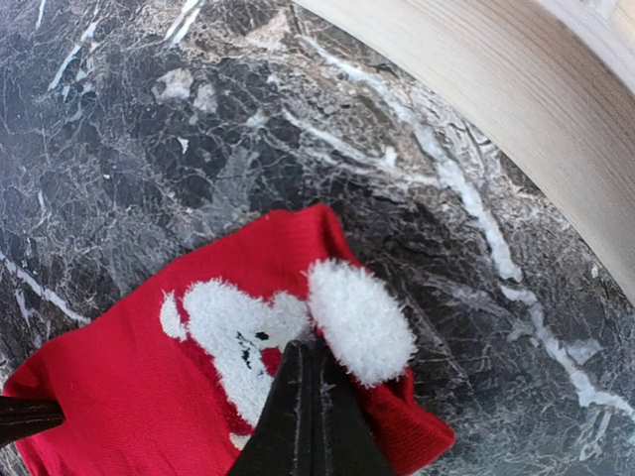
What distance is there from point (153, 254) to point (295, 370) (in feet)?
0.216

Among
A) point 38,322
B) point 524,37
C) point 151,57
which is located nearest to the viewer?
point 524,37

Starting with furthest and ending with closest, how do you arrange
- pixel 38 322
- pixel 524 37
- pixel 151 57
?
pixel 38 322
pixel 151 57
pixel 524 37

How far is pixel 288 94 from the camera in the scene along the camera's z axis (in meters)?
0.092

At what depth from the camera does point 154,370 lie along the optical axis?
0.102m

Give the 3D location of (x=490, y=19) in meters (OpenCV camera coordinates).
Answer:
(0.053, -0.064, 0.075)

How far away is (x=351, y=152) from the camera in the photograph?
8.9cm

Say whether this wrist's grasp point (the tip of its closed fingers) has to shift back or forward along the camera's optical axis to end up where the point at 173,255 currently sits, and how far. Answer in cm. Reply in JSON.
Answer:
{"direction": "forward", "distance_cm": 2.2}

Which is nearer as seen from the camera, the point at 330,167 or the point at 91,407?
the point at 330,167

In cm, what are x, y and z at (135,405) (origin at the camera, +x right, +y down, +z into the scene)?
(-6.4, 6.2, 10.5)

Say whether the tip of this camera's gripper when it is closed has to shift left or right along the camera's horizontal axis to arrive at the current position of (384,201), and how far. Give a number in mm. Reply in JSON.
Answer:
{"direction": "right", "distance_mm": 19}

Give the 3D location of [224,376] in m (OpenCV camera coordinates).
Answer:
(-0.025, 0.042, 0.095)

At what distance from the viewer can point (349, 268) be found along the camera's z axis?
0.272 feet

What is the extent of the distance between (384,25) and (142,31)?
0.294 ft

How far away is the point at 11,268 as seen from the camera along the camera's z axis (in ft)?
0.415

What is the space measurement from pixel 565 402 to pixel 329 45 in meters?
0.132

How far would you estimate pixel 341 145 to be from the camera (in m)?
0.089

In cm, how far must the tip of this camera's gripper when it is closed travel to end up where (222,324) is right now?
2.9

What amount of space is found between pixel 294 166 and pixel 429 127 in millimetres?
39

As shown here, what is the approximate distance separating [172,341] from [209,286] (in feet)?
0.080

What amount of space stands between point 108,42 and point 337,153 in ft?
0.356

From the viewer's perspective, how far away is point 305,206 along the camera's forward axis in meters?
0.092

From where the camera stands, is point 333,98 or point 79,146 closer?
point 333,98

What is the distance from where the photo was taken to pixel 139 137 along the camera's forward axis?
0.104 metres

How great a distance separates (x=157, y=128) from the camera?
10.2cm

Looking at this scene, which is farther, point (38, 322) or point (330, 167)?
point (38, 322)

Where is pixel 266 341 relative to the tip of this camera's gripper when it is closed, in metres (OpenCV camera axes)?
(-0.013, -0.001, 0.011)
